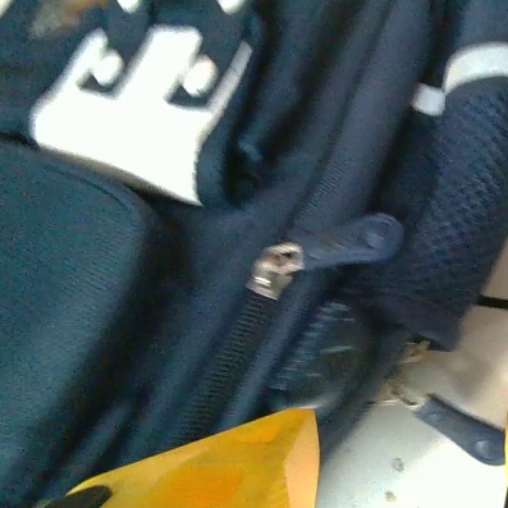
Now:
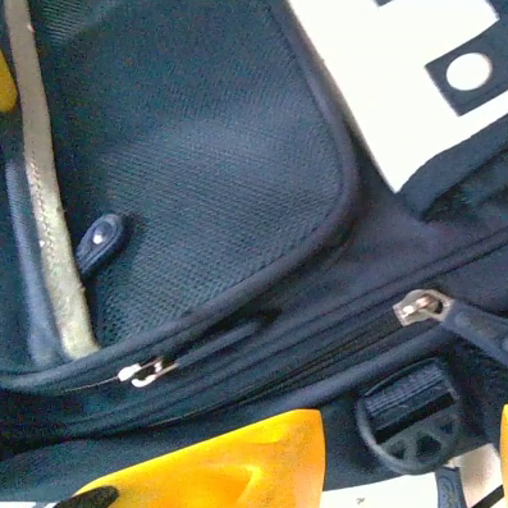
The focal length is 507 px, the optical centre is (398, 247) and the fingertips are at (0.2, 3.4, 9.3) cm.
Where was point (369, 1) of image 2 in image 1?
[106, 100]
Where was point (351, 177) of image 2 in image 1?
[141, 211]
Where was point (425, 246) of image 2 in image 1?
[255, 222]
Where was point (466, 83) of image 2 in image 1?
[201, 84]
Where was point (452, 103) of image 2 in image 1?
[197, 104]
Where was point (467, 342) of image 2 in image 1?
[338, 267]
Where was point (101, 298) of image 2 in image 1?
out of view
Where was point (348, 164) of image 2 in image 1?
[135, 204]
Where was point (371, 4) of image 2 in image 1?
[108, 101]
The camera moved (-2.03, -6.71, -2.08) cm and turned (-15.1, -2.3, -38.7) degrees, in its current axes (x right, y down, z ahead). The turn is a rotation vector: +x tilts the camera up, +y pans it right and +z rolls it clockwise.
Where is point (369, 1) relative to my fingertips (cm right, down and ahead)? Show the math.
Same point in image 1: (106, 100)
Lens distortion: small
Without the rotation = (106, 100) rotated by (15.1, 2.3, 38.7) degrees = (310, -224)
Shift in y = -224 - 1 = -225 px
Pixels from centre = -224 - 247 = -471 px
Depth = (focal length * move down - pixels from centre * move ahead) / shift = (507 * (-6.71) - (-471) * (-2.08)) / (-225) = (-3401.97 - 979.68) / (-225) = -4381.65 / (-225) = 19.5 cm
Right of the camera = (x - centre x) * depth / focal length = (369 - 398) * 19.5 / 507 = -1.1 cm
Down from the camera = (y - centre y) * depth / focal length = (1 - 247) * 19.5 / 507 = -9.5 cm
From the fingertips = (right, down, depth) - fingertips = (-1.1, -9.5, 19.5) - (0.2, 3.4, 9.3) = (-1.3, -12.9, 10.2) cm
Between the fingers? no
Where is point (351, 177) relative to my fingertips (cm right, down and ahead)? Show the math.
Same point in image 1: (141, 211)
Lens distortion: small
Without the rotation = (141, 211) rotated by (15.1, 2.3, 38.7) degrees = (271, -81)
Shift in y = -81 - 177 = -258 px
Pixels from centre = -81 - 247 = -328 px
Depth = (focal length * move down - pixels from centre * move ahead) / shift = (507 * (-6.71) - (-328) * (-2.08)) / (-258) = (-3401.97 - 682.24) / (-258) = -4084.21 / (-258) = 15.8 cm
Right of the camera = (x - centre x) * depth / focal length = (351 - 398) * 15.8 / 507 = -1.5 cm
Down from the camera = (y - centre y) * depth / focal length = (177 - 247) * 15.8 / 507 = -2.2 cm
From the fingertips = (right, down, depth) - fingertips = (-1.5, -2.2, 15.8) - (0.2, 3.4, 9.3) = (-1.7, -5.6, 6.5) cm
Between the fingers? no
